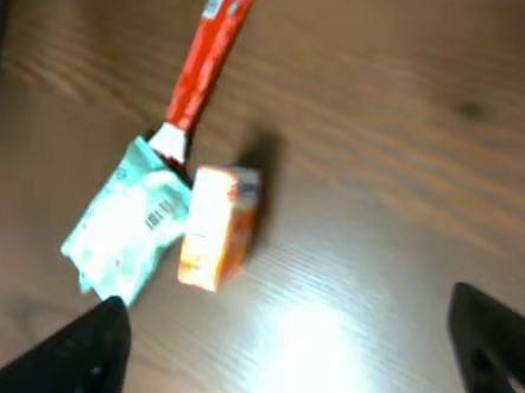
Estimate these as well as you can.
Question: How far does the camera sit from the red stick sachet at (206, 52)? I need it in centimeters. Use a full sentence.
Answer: Along the camera's viewing axis, the red stick sachet at (206, 52) is 28.1 cm out.

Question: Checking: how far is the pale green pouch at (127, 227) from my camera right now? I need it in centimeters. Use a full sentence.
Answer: The estimated depth of the pale green pouch at (127, 227) from the camera is 29.1 cm.

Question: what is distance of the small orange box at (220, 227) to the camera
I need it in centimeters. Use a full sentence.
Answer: The distance from the camera to the small orange box at (220, 227) is 23.2 cm.

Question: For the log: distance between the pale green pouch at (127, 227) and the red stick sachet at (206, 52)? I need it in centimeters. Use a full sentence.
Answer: Taking depth into account, the pale green pouch at (127, 227) and the red stick sachet at (206, 52) are 14.3 cm apart.

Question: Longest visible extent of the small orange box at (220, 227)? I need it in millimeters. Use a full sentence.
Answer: The longest visible dimension of the small orange box at (220, 227) is 79 mm.

